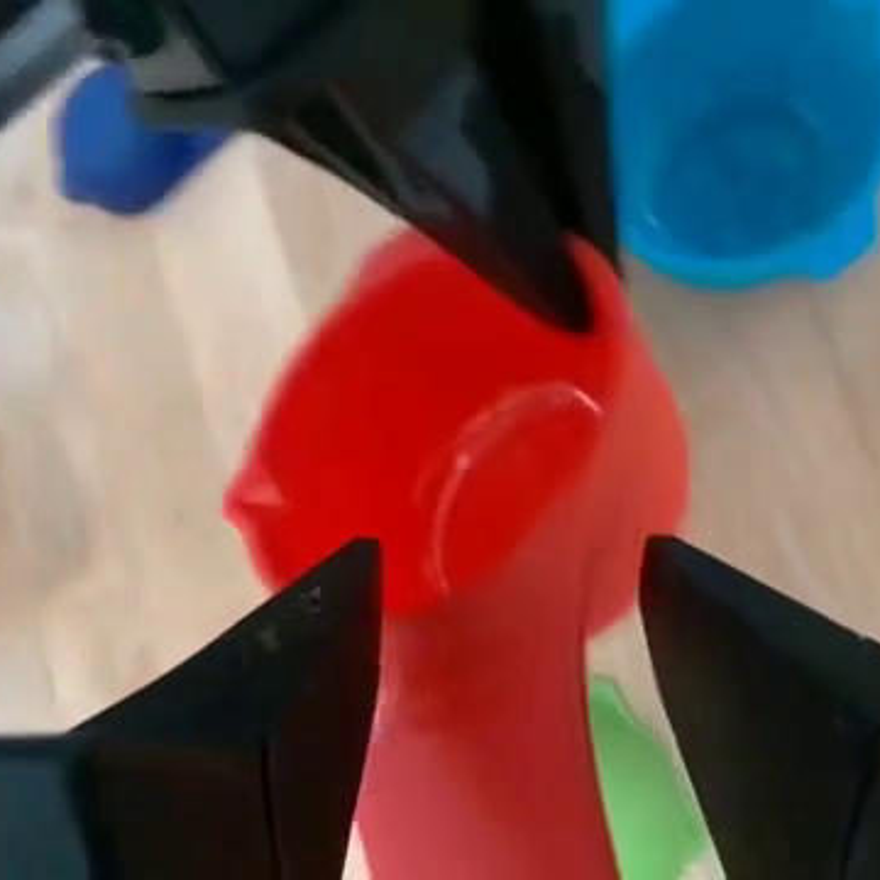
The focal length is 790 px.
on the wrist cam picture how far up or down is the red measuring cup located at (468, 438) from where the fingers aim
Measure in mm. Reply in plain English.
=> 4 mm up in the tool frame.
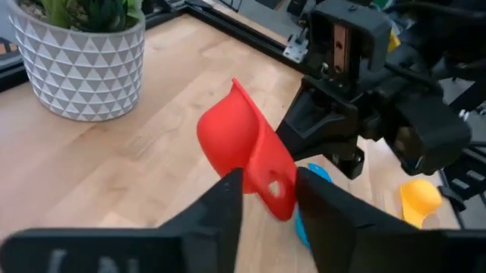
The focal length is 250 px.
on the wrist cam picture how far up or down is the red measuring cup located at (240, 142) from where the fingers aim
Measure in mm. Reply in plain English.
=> 7 mm up in the tool frame.
